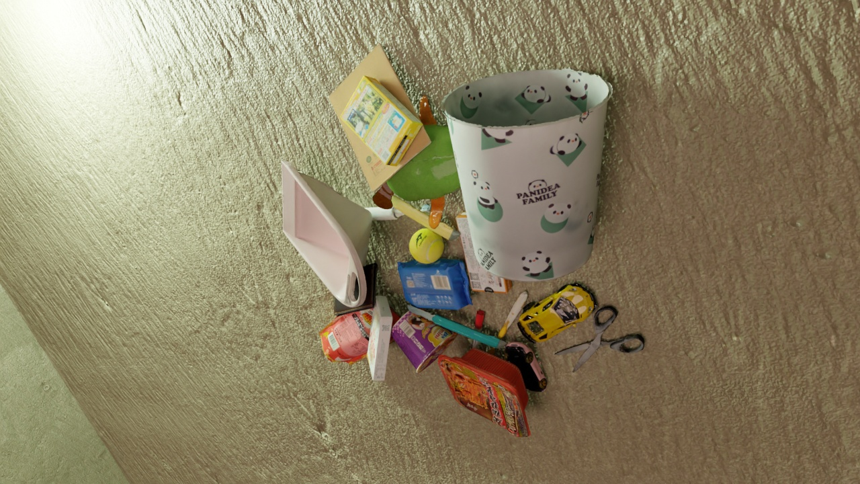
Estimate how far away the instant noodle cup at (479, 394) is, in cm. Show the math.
Opposite edges: (437, 358), (525, 407)
Real span across the line of sight ≈ 19.5 cm
Span in pixels = √((525 - 437)² + (407 - 358)²) = 101 px
Focal length ≈ 620 px
Depth = focal length · real span / span in pixels = 620 · 19.5 / 101 = 119.7 cm
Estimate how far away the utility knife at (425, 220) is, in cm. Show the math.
Opposite edges: (390, 200), (457, 237)
Real span across the line of sight ≈ 13.9 cm
Span in pixels = √((457 - 390)² + (237 - 200)²) = 77 px
Depth = focal length · real span / span in pixels = 620 · 13.9 / 77 = 111.9 cm
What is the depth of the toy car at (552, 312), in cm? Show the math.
Opposite edges: (520, 331), (592, 293)
Real span across the line of sight ≈ 14.4 cm
Span in pixels = √((592 - 520)² + (331 - 293)²) = 81 px
Depth = focal length · real span / span in pixels = 620 · 14.4 / 81 = 110.2 cm
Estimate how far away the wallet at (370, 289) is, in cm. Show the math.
Opposite edges: (378, 267), (334, 313)
Real span across the line of sight ≈ 13.5 cm
Span in pixels = √((378 - 334)² + (313 - 267)²) = 64 px
Depth = focal length · real span / span in pixels = 620 · 13.5 / 64 = 130.8 cm
